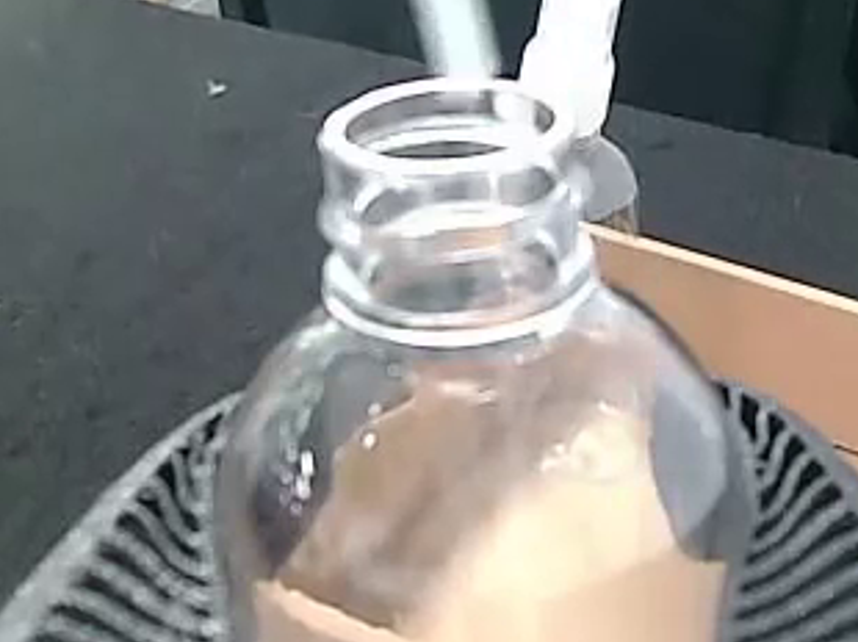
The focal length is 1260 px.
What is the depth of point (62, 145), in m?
0.480
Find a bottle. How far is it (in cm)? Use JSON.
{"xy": [485, 477], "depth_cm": 10.1}
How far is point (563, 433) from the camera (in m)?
0.103
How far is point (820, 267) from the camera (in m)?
0.417
